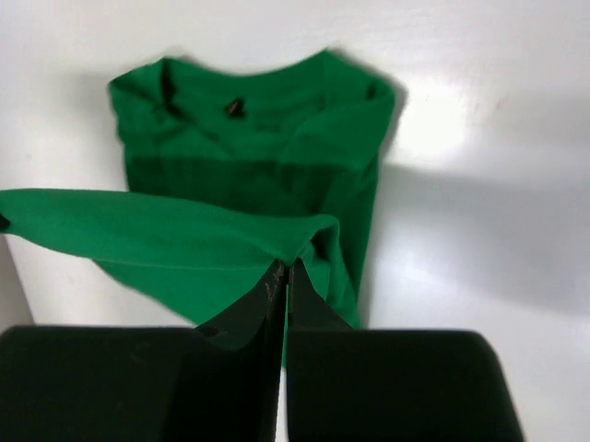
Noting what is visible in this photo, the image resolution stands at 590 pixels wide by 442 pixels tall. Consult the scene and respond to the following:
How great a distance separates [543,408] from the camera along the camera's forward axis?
0.687 feet

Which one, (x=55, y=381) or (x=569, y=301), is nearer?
(x=55, y=381)

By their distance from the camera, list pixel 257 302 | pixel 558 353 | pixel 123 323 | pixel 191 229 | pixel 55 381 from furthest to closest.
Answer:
pixel 123 323 → pixel 558 353 → pixel 191 229 → pixel 257 302 → pixel 55 381

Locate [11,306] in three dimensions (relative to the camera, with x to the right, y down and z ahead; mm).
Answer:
(-522, 157, 640)

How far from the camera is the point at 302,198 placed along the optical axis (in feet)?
0.803

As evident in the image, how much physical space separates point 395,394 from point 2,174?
64.6cm

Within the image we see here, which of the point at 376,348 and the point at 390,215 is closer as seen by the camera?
the point at 376,348

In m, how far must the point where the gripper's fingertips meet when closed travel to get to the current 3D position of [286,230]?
0.025

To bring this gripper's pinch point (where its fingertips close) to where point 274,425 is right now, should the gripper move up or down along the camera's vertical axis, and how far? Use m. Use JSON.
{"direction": "down", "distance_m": 0.024}

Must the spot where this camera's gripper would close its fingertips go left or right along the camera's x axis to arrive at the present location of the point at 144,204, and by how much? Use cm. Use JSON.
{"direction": "left", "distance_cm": 7.7}

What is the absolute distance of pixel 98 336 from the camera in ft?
0.111

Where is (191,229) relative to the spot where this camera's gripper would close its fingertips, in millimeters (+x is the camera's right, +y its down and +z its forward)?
(-46, -14, 19)

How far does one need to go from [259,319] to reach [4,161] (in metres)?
0.575

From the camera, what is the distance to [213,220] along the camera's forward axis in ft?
0.535

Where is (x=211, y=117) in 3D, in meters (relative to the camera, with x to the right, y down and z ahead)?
(-0.068, -0.075, 0.270)

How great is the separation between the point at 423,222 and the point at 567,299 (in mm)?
82

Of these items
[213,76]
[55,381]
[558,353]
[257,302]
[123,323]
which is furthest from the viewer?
[123,323]

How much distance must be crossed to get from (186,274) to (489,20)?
26.6cm

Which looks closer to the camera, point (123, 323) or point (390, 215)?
point (390, 215)

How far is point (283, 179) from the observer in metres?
0.250

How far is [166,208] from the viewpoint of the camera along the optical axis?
179 mm

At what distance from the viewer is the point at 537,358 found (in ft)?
0.665

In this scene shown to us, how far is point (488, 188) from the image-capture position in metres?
0.189

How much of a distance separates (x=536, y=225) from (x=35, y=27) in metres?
0.464

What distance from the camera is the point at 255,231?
0.512ft

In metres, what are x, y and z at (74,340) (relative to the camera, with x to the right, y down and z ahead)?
(-0.021, 0.011, 0.034)

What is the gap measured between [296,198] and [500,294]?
13.6 cm
